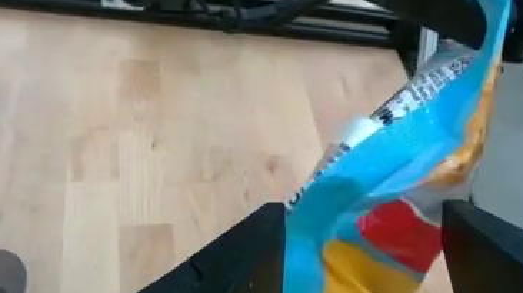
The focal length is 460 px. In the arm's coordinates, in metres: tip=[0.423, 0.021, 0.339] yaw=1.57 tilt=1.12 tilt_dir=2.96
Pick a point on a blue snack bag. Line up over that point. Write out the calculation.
Blue snack bag: pixel (395, 195)
Where the gripper would land: (361, 215)
Gap right in the image ≈ 0.004 m
Gap up in the image ≈ 0.000 m
Image right, in the arm's axes = (cos(yaw), sin(yaw)) = (cos(1.57), sin(1.57)) = (0.001, 1.000)
Image up, in the arm's axes = (-sin(yaw), cos(yaw)) = (-1.000, 0.001)
Move = gap right × image right + gap up × image up = 0.004 × (0.001, 1.000) + 0.000 × (-1.000, 0.001) = (0.000, 0.004) m
Goal = tip + move = (0.423, 0.021) + (0.000, 0.004) = (0.423, 0.025) m
Distance to move = √(0.000² + 0.004²) = 0.004 m
Already lined up (within 0.02 m)? 0.004 < 0.02, so yes
